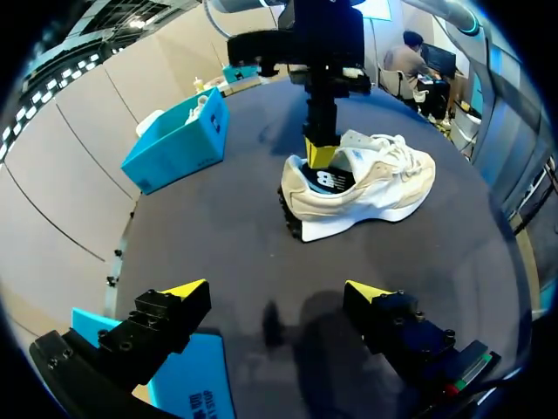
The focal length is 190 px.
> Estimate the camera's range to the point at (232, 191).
385 mm
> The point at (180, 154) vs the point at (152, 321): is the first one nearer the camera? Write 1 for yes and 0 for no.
0
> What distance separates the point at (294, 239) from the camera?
287 mm
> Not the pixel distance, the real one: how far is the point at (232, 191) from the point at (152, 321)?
350 mm
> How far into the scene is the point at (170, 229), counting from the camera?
373 mm
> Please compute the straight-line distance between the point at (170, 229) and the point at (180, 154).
194 mm
